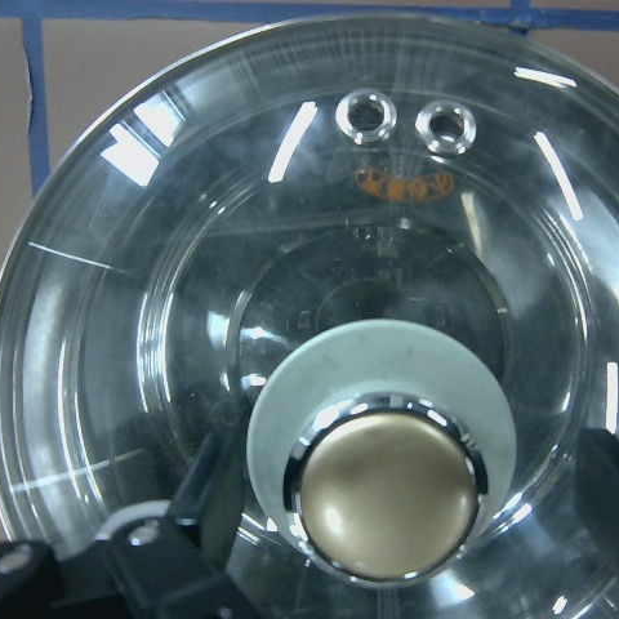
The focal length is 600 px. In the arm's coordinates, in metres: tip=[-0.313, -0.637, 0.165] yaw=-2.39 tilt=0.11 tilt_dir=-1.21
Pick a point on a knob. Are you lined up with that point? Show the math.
Knob: pixel (387, 495)
Going straight down, the gripper lands at: (407, 453)
Error right in the picture ≈ -0.007 m
Error up in the picture ≈ 0.003 m
Picture right, in the arm's axes = (cos(yaw), sin(yaw)) = (cos(-2.39), sin(-2.39)) = (-0.731, -0.683)
Picture up, in the arm's axes = (-sin(yaw), cos(yaw)) = (0.683, -0.731)
Move = error right * picture right + error up * picture up = -0.007 * (-0.731, -0.683) + 0.003 * (0.683, -0.731) = (0.007, 0.003) m
Target = tip + move = (-0.313, -0.637) + (0.007, 0.003) = (-0.306, -0.634) m
Length of the move = sqrt(0.007^2 + 0.003^2) = 0.008 m
Lined up (within 0.02 m)? 0.008 < 0.02, so yes
